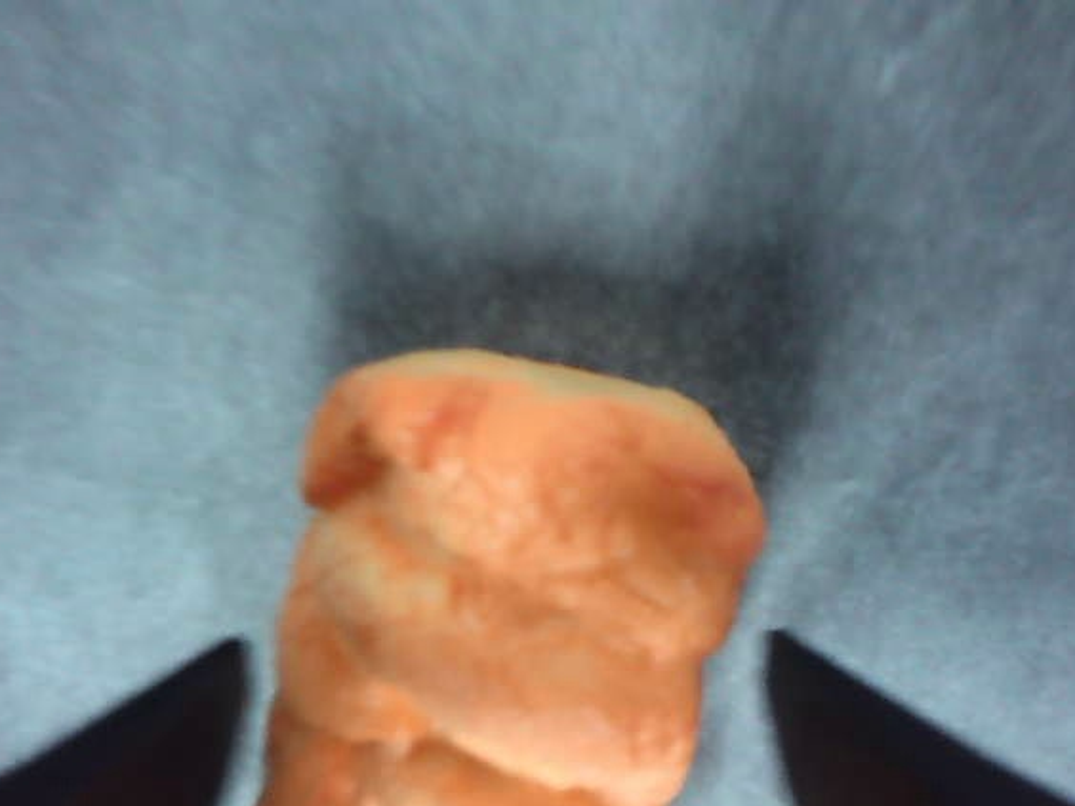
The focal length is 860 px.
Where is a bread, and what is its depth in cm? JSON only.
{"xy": [507, 650], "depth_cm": 8.5}
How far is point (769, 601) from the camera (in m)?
0.133
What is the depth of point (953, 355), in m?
0.120
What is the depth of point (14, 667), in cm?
15.8
